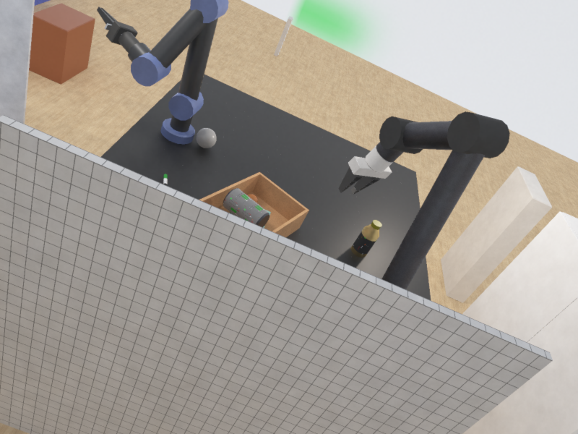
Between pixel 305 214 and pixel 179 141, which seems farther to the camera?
pixel 179 141

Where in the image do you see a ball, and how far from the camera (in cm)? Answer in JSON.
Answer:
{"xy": [206, 137], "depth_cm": 157.9}

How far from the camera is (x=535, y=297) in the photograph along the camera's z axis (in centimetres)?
178.1

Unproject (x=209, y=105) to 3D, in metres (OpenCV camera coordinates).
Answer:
(-0.307, -0.429, 1.863)

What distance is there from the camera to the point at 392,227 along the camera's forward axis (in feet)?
5.634

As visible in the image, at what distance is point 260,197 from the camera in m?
1.529

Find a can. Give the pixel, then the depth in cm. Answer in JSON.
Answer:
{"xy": [245, 207], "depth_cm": 130.4}

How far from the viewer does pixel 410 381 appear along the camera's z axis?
1.016m

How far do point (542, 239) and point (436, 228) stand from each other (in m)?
1.016

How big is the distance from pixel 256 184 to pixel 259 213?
9.45 inches

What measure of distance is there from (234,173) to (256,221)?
1.122ft

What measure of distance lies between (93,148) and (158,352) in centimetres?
168.9

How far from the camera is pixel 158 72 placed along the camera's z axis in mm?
1338

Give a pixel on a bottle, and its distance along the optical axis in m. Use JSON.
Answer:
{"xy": [366, 239], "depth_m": 1.466}

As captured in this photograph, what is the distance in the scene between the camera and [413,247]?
1109 millimetres

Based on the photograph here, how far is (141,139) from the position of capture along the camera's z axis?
1519mm

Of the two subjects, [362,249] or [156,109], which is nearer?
[362,249]

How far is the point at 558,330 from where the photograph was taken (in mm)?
1615

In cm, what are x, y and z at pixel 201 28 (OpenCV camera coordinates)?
(-24.7, -53.0, 136.4)

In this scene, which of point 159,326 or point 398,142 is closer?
point 159,326
